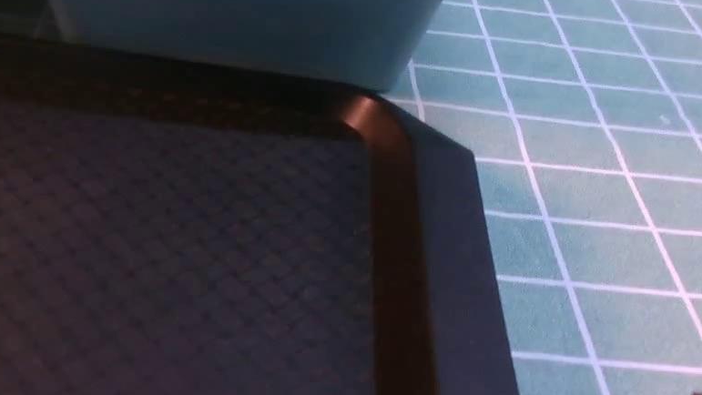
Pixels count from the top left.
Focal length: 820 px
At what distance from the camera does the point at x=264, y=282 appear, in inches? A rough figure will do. 12 inches
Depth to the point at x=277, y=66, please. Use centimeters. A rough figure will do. 41 centimeters
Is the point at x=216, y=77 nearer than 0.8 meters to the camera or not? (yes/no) Yes
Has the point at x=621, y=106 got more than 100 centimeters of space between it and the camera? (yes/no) No
